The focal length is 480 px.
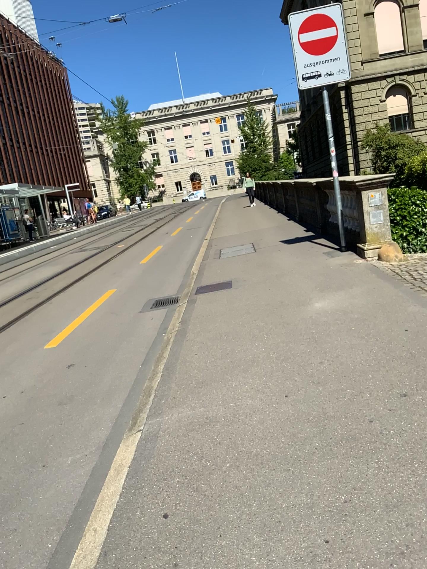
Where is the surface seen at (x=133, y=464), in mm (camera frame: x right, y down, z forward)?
(-442, 994, 2607)

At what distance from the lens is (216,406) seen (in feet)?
10.1

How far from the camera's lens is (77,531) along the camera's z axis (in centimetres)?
226

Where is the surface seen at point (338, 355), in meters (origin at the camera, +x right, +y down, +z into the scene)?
(0.89, 0.53, 3.44)

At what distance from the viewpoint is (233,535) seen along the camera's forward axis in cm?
194

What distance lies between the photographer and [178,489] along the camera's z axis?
2.31 m

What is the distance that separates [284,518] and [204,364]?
1.83 metres

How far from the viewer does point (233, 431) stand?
2.74 m

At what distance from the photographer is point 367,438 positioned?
7.88 feet

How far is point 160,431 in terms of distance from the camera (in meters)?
2.91

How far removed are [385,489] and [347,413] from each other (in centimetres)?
65

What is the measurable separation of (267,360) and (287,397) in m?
0.63

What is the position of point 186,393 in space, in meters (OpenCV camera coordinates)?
(-0.19, 0.77, 3.32)

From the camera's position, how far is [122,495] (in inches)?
93.0

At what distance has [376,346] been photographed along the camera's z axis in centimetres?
348
